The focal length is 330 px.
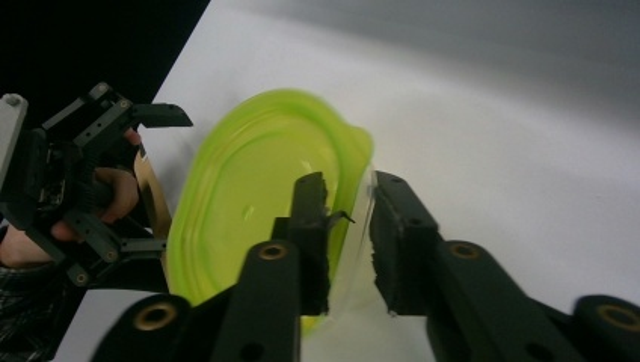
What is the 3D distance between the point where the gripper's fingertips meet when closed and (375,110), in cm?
9.0

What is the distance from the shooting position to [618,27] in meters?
0.122

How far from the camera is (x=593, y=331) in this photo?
0.171 feet

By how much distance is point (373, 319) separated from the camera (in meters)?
0.149

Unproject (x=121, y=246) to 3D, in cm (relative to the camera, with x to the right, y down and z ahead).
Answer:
(-13.9, 4.7, 23.0)

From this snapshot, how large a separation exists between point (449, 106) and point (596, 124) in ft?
0.187

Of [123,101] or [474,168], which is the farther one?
[123,101]

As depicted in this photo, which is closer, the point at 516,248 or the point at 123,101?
the point at 516,248

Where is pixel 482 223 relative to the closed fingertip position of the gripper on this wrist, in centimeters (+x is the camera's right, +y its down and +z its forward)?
(5.7, 1.1, 2.0)

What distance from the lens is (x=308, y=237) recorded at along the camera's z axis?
77mm

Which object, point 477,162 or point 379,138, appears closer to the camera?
point 477,162

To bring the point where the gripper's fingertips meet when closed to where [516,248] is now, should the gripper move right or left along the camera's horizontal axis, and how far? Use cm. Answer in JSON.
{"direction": "right", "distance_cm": 6.5}

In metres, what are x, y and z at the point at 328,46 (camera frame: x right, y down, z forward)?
(0.006, -0.096, 0.233)

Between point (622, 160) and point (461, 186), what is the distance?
53 mm

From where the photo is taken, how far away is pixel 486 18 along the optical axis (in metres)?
0.158

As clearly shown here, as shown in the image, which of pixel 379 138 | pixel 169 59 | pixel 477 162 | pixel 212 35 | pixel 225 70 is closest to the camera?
pixel 477 162

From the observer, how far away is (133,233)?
10.57 inches

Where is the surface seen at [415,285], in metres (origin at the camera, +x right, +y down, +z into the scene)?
(0.023, 0.025, 0.077)

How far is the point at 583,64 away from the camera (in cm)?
12.6

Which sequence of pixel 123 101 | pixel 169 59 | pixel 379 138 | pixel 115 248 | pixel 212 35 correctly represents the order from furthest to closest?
1. pixel 169 59
2. pixel 212 35
3. pixel 123 101
4. pixel 115 248
5. pixel 379 138

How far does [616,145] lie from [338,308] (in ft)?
0.426

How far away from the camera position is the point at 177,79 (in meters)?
0.402

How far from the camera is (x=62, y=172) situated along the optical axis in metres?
0.227

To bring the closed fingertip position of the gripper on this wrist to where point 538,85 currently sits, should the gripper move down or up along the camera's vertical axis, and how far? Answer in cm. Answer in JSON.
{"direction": "up", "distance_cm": 4.6}

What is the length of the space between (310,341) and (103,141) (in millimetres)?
203

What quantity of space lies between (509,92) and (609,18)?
4.0cm
